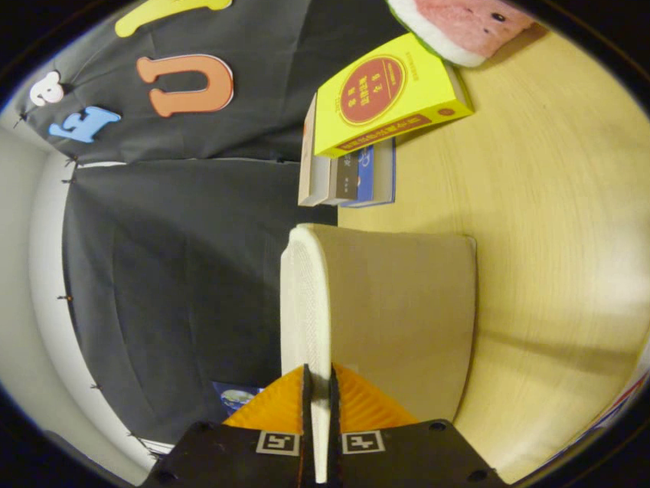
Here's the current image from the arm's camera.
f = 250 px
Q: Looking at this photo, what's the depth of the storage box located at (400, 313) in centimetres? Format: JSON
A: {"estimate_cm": 16.1}
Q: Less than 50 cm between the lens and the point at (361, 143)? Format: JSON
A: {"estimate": true}
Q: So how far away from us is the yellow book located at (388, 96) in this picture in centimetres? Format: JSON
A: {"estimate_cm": 24.1}
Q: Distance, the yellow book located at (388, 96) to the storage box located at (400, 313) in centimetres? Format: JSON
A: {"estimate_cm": 27.6}
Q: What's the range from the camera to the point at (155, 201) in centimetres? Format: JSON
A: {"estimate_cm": 85.2}
